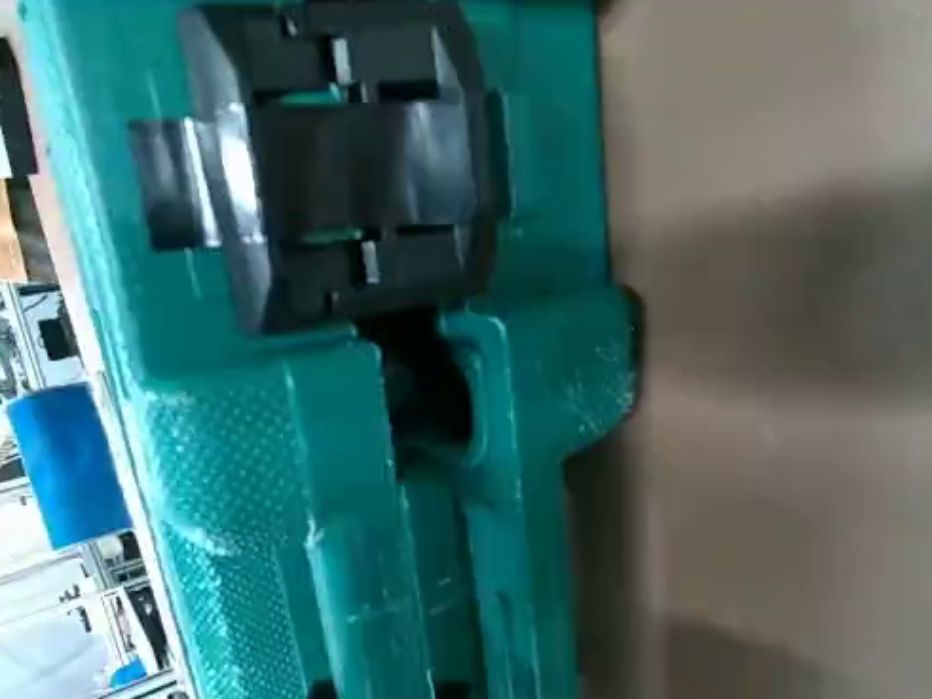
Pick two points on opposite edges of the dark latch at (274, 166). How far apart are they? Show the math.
True size ≈ 5.5 cm
Edge pixels: (137, 182), (503, 141)
Apparent size = √((503 - 137)² + (182 - 141)²) = 368 px
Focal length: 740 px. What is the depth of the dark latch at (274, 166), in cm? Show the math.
Depth = focal length × true size / apparent size = 740 × 5.5 / 368 = 11.1 cm
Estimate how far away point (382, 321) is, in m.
0.137
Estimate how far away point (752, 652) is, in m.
0.149
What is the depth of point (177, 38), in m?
0.103
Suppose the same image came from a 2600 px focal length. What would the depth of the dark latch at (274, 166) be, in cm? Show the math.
Depth = focal length × true size / apparent size = 2600 × 5.5 / 368 = 38.9 cm
